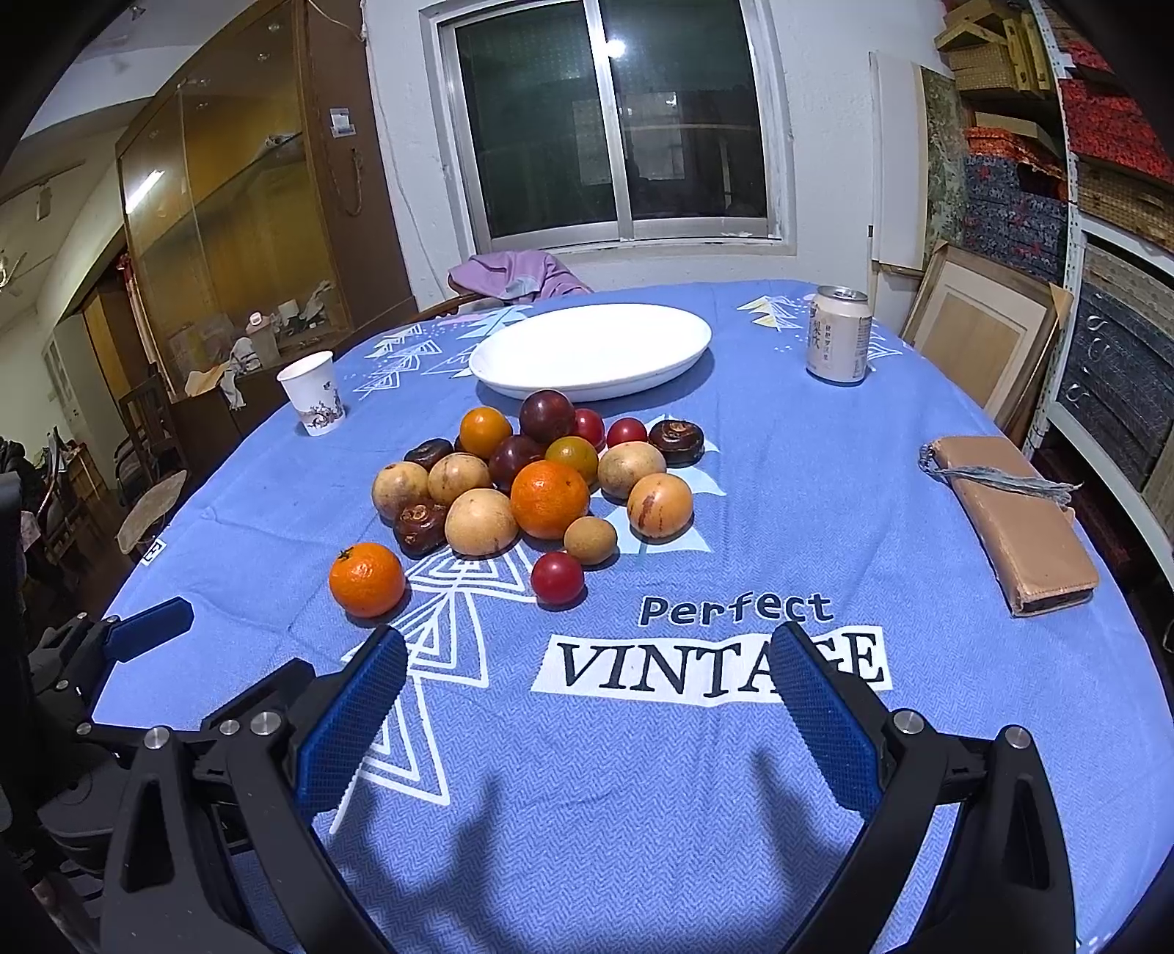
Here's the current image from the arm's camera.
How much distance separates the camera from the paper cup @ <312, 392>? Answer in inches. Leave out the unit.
17.1
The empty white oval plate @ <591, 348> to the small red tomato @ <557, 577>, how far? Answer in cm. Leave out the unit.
35.2
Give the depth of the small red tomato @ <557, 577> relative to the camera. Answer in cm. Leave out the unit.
23.0
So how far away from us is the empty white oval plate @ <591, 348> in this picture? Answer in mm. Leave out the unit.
508
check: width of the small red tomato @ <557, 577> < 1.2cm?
No.
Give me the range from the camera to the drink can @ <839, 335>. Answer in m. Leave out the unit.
0.363
